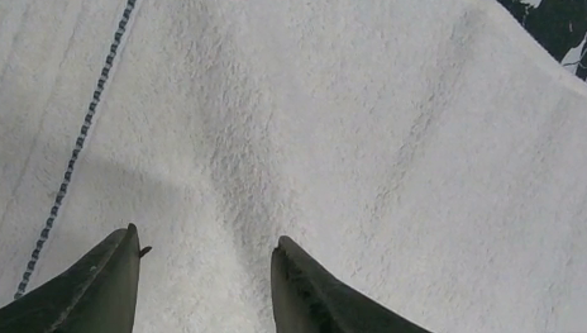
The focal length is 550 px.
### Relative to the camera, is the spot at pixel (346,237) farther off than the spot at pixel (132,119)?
Yep.

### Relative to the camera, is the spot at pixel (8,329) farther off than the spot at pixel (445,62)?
Nope.

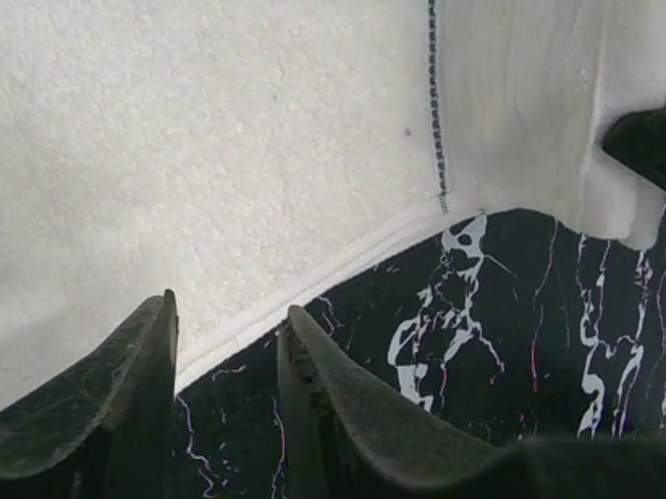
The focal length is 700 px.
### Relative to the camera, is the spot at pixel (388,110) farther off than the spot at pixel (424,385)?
Nope.

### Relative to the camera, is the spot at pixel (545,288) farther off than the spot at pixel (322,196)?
Yep.

